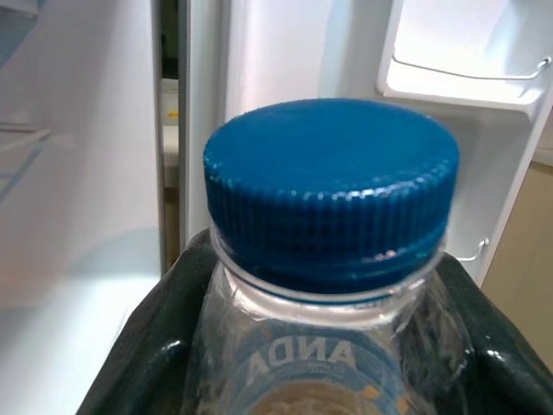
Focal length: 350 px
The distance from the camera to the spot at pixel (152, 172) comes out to 32.9 centimeters.
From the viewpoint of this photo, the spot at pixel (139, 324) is 6.2 centimeters away.
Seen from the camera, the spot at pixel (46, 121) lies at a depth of 29.4 centimeters.
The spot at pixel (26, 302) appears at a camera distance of 33.4 centimeters.
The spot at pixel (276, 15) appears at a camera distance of 29.1 centimeters.
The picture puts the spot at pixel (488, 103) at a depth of 31.9 centimeters.
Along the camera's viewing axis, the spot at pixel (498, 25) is 31.8 centimeters out.
